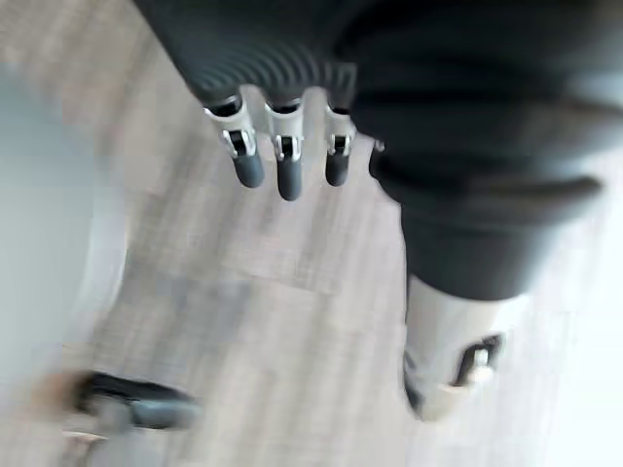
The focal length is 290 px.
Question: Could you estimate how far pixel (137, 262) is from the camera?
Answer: About 52.2 cm

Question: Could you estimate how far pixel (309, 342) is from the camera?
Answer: About 65.9 cm

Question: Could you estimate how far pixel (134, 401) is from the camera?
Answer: About 51.3 cm

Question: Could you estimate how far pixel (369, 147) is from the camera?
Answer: About 75.7 cm

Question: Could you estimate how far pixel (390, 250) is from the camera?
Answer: About 77.2 cm

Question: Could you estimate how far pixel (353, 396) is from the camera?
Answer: About 70.5 cm

